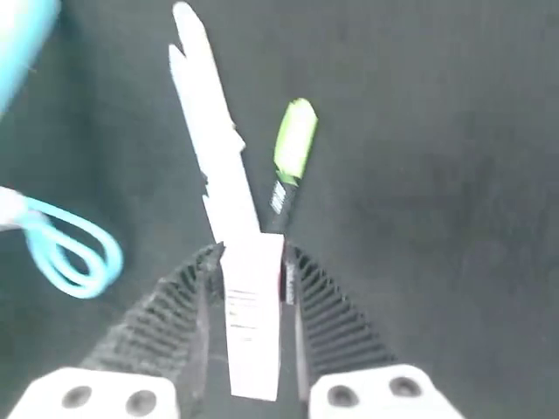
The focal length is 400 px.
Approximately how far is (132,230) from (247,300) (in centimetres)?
14.5

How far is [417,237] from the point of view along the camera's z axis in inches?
10.17

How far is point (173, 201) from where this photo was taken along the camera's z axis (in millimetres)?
247

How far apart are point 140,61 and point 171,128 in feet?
0.15

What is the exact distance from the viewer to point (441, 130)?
258 mm

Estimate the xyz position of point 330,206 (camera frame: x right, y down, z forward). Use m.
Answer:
(0.036, 0.001, 0.254)

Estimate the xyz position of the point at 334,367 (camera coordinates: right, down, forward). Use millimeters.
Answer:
(13, 35, 84)

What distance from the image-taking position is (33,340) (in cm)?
24.2

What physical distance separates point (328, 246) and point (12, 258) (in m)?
0.19

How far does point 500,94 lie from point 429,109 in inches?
1.93

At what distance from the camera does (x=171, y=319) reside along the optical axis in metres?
0.10

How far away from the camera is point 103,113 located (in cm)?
24.3

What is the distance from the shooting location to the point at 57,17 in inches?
9.34

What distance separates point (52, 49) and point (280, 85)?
13.9 centimetres

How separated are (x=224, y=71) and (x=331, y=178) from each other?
95 millimetres

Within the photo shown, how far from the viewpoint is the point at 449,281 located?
260 mm

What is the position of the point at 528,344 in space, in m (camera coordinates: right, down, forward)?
(0.170, 0.093, 0.265)

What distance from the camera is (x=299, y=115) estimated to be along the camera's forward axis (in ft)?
0.79
